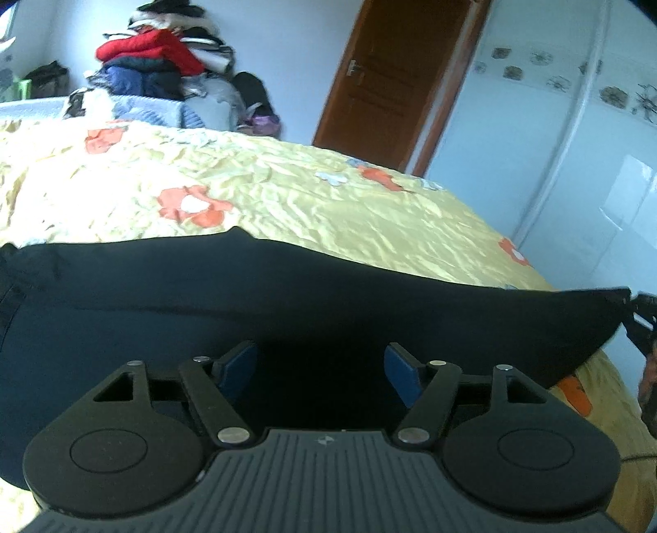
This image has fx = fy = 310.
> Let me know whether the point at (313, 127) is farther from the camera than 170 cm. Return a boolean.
true
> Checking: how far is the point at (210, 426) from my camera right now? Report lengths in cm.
That's 6.1 cm.
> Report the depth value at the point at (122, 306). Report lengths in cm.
Around 16.1 cm.
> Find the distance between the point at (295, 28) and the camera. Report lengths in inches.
I'd estimate 68.7 in.
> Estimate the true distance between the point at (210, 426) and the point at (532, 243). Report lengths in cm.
I'd say 103.6 cm.
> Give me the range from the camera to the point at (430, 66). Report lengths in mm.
2024 mm from the camera.
